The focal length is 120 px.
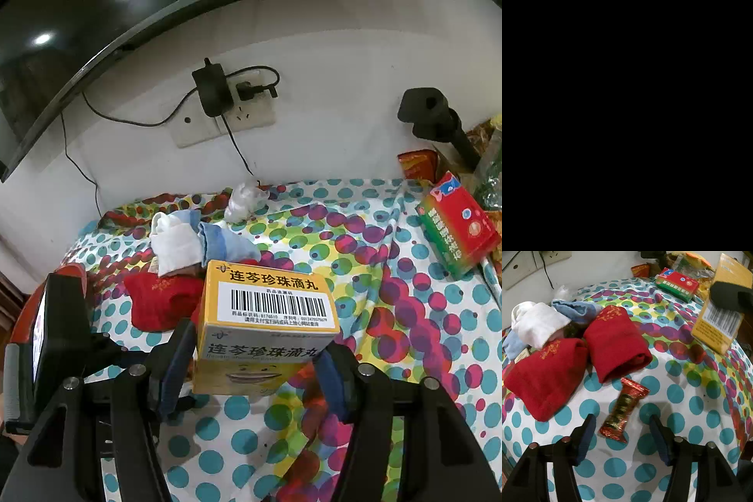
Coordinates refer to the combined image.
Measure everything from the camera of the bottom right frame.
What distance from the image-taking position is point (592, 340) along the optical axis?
0.407 feet

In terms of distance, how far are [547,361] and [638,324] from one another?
14.8cm

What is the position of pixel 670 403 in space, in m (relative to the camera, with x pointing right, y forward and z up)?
(0.050, 0.128, -0.031)

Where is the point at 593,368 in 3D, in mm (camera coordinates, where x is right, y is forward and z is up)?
(-42, 143, 10)

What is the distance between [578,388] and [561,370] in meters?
0.039

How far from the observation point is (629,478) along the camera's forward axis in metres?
0.090

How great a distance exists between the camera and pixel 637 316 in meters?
0.190

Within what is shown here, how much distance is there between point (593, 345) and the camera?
123 millimetres

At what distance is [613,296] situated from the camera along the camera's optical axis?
22.0 cm

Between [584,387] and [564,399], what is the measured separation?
2.8 cm

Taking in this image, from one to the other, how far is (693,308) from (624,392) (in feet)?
0.912

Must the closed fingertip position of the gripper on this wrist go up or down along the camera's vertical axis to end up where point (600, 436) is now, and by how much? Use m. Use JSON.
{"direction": "down", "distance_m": 0.020}

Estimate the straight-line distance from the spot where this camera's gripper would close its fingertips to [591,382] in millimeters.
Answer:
51

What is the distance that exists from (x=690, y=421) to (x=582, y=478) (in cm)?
14.1

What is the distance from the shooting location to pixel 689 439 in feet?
0.363

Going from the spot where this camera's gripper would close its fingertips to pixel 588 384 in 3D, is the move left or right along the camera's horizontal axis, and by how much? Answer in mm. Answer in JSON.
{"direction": "left", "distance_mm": 40}

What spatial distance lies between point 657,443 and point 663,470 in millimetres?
49

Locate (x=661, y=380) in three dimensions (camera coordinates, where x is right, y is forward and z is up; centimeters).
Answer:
(4.2, 14.0, -0.5)

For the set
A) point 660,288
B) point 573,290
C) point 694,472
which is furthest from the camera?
point 660,288

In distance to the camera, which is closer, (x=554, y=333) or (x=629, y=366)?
(x=554, y=333)

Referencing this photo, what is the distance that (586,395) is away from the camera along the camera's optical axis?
12.8 cm

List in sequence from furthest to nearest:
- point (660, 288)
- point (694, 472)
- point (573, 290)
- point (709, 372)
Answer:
point (660, 288), point (573, 290), point (709, 372), point (694, 472)

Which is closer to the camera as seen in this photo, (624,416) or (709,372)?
(624,416)

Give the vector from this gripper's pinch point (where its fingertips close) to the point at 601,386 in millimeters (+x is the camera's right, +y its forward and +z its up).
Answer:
(-24, 5, 31)

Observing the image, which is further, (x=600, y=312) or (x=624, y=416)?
(x=600, y=312)

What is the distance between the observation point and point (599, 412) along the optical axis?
0.395ft

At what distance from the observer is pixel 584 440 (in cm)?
7.7
